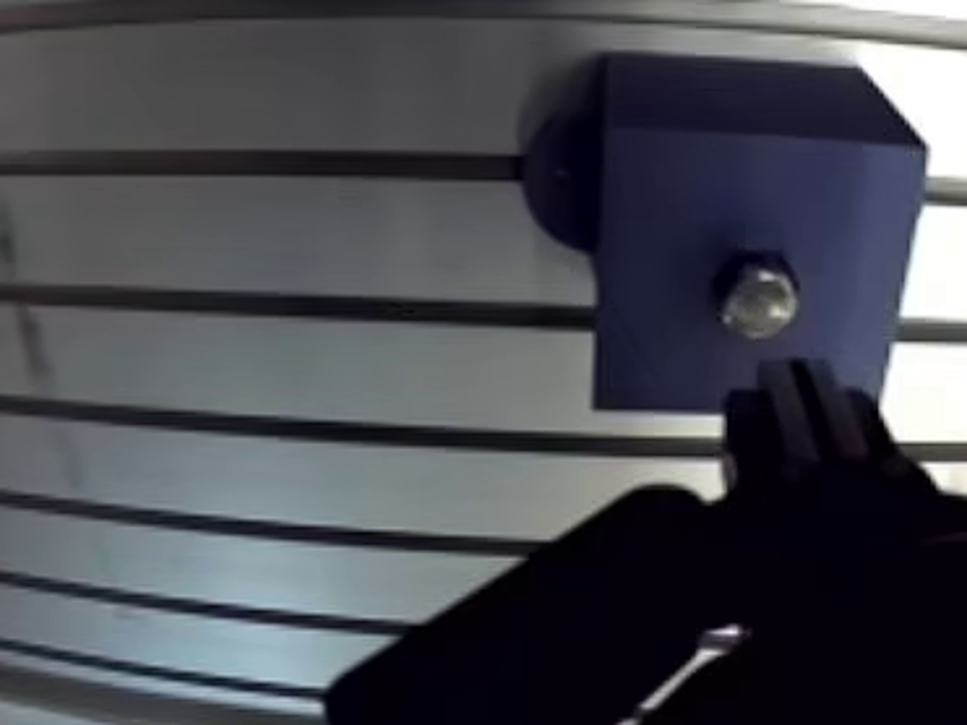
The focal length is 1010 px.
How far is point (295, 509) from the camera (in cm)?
35.9
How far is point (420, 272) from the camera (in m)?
0.312
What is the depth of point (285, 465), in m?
0.350
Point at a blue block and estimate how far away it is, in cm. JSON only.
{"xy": [759, 155], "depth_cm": 22.0}
